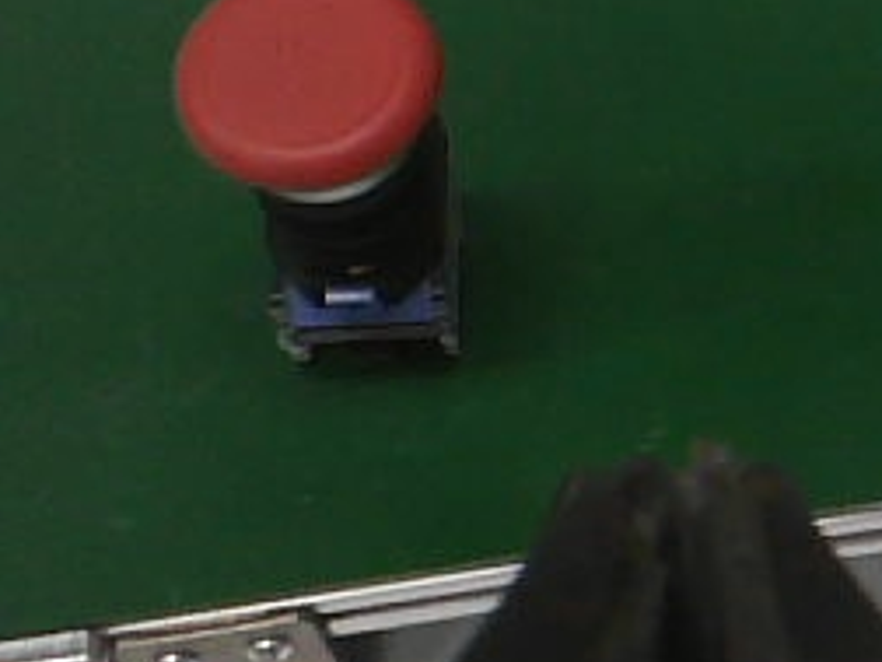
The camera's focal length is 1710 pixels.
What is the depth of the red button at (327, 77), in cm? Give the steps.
Actual size ≈ 3.8 cm
Edge pixels: (176, 77), (439, 77)
Apparent size = 439 - 176 = 263 px
Distance from the camera = focal length × actual size / apparent size = 1710 × 3.8 / 263 = 24.7 cm
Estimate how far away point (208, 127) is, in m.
0.247
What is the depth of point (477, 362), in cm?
30.4
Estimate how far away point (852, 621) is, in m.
0.095
